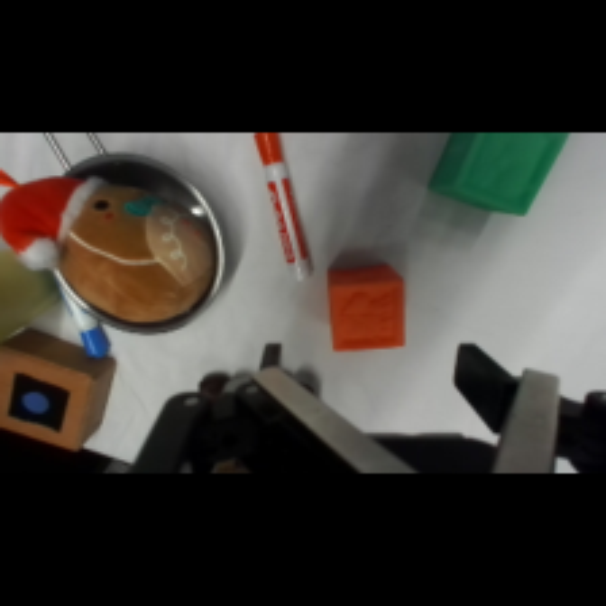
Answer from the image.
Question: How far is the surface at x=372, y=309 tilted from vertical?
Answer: about 89°

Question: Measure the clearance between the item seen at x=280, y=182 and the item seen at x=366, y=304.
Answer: about 1.7 centimeters

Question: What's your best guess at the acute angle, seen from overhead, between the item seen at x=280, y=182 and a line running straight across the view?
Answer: about 76°

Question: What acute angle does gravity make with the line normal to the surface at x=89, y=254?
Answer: about 5°

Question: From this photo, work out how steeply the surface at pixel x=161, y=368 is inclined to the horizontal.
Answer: about 0°

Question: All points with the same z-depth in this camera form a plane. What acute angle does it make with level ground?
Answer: about 18°

